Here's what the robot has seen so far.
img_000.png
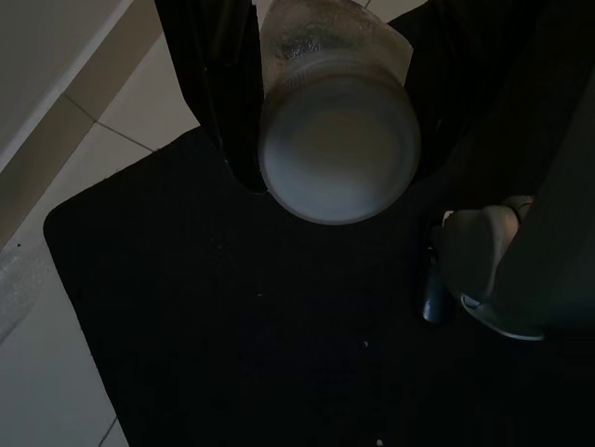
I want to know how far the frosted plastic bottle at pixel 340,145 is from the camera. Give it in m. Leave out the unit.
0.077
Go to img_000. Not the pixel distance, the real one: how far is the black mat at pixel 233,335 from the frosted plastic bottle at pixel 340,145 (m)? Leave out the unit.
0.518
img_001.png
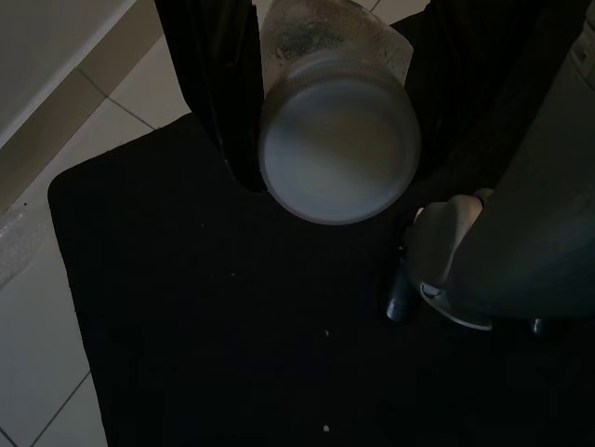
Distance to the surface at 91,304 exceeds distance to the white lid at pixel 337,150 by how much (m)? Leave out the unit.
0.525
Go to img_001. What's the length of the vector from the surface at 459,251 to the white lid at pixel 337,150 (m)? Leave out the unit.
0.237
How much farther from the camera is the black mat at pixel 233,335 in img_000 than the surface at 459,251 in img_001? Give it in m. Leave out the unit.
0.272
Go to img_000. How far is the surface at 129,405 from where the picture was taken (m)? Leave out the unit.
0.548
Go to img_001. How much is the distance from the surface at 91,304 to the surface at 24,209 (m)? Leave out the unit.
0.263
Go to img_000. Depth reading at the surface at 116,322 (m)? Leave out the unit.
0.581
